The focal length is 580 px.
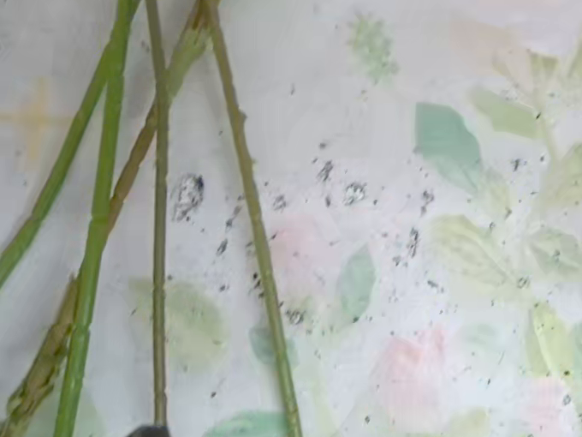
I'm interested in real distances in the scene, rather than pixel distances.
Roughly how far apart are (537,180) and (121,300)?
0.200m

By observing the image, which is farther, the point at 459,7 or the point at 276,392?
the point at 459,7

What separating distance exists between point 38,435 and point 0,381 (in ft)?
0.073

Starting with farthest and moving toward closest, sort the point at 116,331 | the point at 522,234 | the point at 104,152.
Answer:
the point at 522,234
the point at 116,331
the point at 104,152

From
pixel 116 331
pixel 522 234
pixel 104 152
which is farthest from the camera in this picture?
pixel 522 234

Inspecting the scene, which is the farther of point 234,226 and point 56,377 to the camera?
point 234,226

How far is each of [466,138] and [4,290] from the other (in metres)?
0.198

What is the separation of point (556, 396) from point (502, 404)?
32 mm

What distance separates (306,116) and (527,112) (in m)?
0.121

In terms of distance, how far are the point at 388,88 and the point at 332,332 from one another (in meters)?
0.110

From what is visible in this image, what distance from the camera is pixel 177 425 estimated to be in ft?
0.845

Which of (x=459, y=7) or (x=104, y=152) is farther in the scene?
(x=459, y=7)

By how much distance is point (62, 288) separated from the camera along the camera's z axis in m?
0.253

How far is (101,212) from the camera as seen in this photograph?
0.232m

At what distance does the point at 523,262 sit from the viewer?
28.6 cm

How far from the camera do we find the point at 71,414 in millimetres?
237

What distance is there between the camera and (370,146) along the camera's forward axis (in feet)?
0.905

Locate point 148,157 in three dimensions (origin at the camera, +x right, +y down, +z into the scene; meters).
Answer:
(-0.054, -0.025, 0.261)

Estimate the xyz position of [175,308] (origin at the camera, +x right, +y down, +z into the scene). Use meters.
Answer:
(-0.042, 0.031, 0.260)

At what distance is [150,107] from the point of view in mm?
248

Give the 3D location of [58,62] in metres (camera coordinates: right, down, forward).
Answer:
(-0.086, -0.059, 0.256)

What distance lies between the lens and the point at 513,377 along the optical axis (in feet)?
0.926

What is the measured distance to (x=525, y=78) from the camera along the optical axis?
0.293 meters
